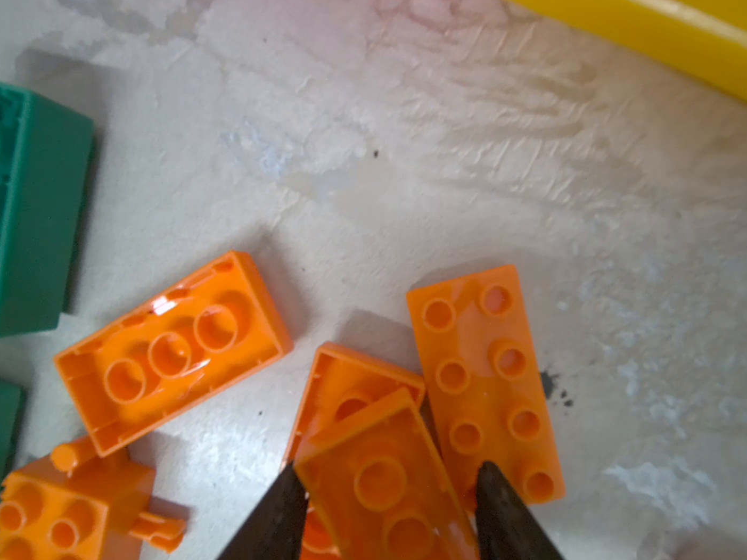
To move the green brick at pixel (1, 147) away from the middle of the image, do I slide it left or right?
left
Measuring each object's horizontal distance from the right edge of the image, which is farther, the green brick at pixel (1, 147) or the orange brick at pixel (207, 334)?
the green brick
